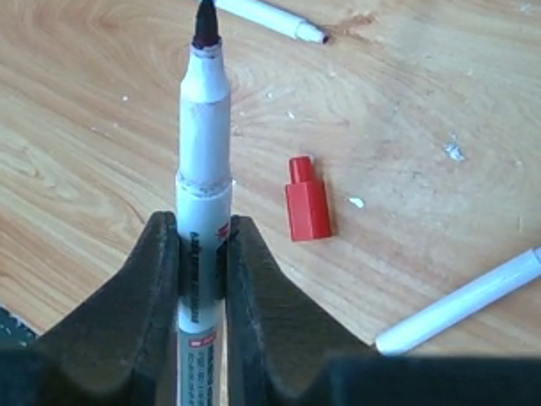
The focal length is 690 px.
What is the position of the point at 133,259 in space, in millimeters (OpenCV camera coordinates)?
(-23, 9, 115)

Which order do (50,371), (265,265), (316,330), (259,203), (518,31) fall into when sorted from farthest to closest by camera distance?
(259,203) > (518,31) > (265,265) > (316,330) > (50,371)

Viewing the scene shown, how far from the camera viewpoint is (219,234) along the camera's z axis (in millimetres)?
126

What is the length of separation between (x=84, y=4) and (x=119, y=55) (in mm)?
40

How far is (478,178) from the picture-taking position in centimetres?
25.6

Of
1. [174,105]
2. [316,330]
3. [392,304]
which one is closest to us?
[316,330]

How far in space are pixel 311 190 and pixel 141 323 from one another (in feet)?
0.64

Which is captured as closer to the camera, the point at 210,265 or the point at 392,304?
the point at 210,265

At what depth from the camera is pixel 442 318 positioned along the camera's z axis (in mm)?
255

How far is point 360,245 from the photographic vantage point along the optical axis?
0.28 m

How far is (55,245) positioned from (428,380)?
35.4 centimetres

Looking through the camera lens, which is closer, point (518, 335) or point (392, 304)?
point (518, 335)

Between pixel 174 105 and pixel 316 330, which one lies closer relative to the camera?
pixel 316 330

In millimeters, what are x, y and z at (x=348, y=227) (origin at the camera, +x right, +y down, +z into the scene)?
(31, 9, 281)

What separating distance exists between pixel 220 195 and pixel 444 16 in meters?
0.17

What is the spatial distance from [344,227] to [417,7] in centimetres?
9.1

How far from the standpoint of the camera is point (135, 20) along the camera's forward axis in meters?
0.34

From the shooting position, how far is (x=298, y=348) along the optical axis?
0.08 m

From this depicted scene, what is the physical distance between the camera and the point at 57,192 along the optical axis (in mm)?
366

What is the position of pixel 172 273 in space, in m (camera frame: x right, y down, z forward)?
(-0.016, 0.011, 0.110)

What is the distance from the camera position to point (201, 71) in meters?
0.10

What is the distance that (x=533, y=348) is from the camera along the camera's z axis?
0.815ft
